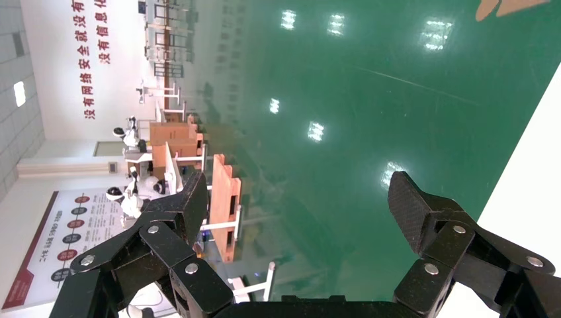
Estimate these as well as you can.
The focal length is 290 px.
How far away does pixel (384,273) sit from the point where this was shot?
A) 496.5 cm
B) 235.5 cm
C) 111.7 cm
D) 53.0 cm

D) 53.0 cm

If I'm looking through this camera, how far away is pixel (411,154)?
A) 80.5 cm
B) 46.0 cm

B) 46.0 cm

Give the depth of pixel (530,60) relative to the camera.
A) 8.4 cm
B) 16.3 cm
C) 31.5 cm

C) 31.5 cm

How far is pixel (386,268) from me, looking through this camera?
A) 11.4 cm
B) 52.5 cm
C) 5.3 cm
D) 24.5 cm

B) 52.5 cm

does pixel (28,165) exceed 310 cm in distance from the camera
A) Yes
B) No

A) Yes

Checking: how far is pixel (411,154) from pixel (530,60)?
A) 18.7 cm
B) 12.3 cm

A) 18.7 cm

